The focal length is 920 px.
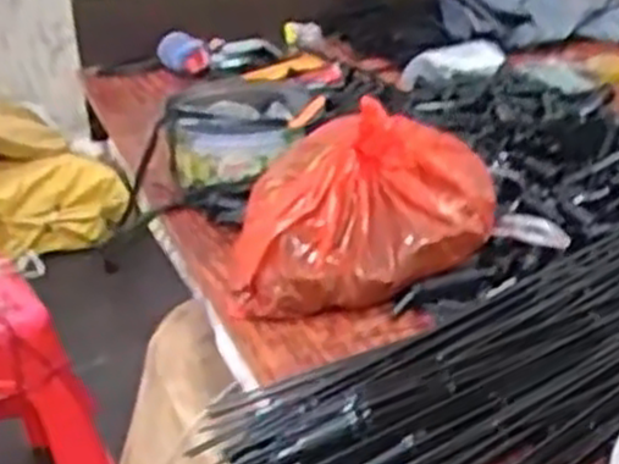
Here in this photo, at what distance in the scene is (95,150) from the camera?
2.611m

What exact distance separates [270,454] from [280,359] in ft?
0.499

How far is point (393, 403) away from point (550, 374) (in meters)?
0.125

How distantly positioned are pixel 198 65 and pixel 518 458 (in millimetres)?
981

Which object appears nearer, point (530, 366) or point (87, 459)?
point (530, 366)

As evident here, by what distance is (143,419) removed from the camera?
3.786 feet

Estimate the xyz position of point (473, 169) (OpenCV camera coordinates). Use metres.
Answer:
(0.162, -0.062, 0.905)

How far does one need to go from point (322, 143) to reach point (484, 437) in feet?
1.314

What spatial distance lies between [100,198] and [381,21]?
3.870ft

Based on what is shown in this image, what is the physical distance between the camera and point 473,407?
2.154ft

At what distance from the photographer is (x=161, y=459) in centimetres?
111.3

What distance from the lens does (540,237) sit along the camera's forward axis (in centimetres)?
85.1

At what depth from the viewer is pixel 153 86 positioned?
4.604 ft

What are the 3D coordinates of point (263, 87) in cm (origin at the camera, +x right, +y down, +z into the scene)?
(-6.0, -19.1, 126.3)

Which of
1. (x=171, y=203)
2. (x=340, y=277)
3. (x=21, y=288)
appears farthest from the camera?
(x=21, y=288)

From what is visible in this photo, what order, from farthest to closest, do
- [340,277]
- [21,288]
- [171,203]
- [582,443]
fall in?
[21,288], [171,203], [340,277], [582,443]

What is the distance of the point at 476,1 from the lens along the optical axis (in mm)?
1602

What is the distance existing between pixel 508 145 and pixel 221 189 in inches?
13.82

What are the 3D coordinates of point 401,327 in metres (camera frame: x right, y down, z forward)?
(0.083, 0.087, 0.828)

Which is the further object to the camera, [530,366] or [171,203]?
[171,203]

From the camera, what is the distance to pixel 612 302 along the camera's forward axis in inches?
28.90

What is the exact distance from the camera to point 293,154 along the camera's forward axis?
940 millimetres

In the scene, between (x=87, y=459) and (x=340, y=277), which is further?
(x=87, y=459)
